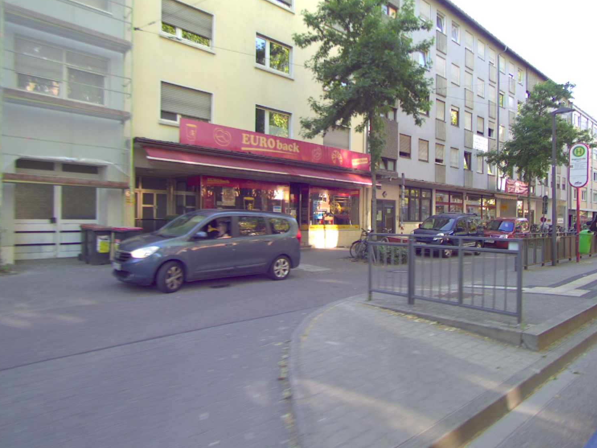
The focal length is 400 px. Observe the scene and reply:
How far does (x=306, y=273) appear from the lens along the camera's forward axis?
10.7 meters

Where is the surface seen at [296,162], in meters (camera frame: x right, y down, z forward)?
(-0.07, -2.41, 16.31)

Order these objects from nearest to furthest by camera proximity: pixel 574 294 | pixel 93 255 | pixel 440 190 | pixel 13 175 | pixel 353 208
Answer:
pixel 574 294 → pixel 13 175 → pixel 93 255 → pixel 353 208 → pixel 440 190

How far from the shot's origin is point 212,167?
42.8 ft

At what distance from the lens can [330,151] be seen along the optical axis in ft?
58.0

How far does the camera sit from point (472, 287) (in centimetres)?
773

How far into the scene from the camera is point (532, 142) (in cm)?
2390

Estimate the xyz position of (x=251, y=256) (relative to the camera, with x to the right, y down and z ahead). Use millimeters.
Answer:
(-1084, 718, 9182)

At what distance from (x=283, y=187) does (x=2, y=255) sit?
32.4ft

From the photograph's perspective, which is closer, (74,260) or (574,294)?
(574,294)

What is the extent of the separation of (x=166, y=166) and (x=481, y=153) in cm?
2017

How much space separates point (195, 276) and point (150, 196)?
8.44 metres

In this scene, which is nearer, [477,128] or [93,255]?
[93,255]

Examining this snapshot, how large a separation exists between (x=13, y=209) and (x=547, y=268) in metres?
14.2

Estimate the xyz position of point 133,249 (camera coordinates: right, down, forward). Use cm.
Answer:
(-321, 49, 776)

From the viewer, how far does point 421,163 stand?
24156 millimetres

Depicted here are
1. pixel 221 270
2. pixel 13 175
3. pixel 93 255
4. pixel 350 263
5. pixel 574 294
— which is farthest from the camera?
pixel 350 263

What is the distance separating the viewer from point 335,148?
58.6 feet

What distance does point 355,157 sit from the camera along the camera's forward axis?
1883 centimetres

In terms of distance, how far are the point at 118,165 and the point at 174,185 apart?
13.6ft

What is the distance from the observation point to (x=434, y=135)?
25119mm

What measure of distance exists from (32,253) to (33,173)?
2219 mm

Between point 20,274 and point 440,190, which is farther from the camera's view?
point 440,190
